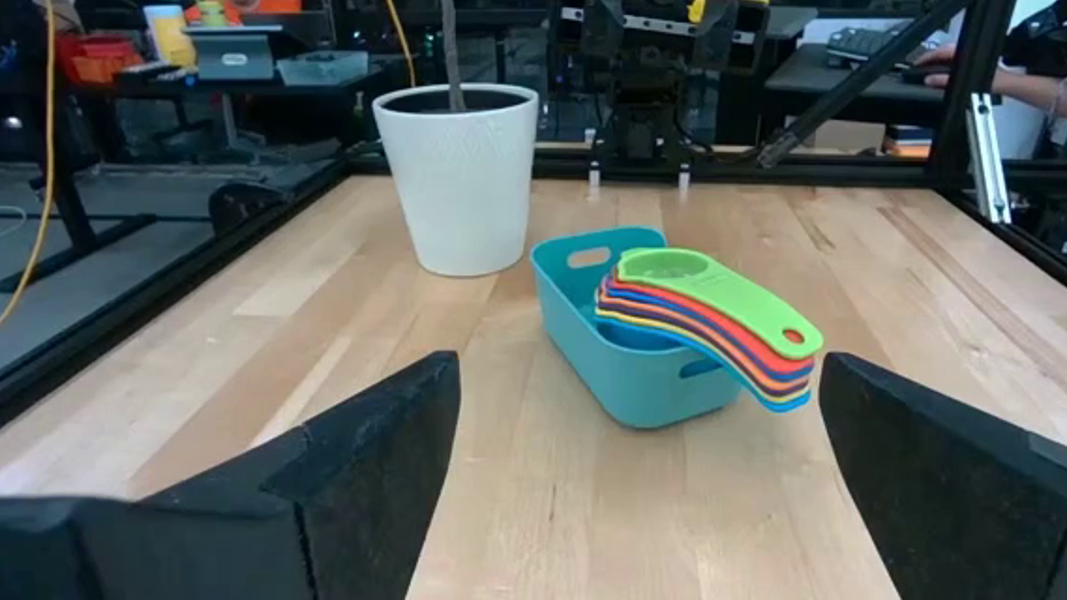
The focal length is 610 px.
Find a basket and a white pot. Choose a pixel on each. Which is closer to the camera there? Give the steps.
Basket: at (657, 385), depth ≈ 32.3 cm
White pot: at (460, 152), depth ≈ 45.3 cm
Comparison: 32.3 < 45.3
Closer to the camera: basket
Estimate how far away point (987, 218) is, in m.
0.63
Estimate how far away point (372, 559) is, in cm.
7.4
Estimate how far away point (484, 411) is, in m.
0.36
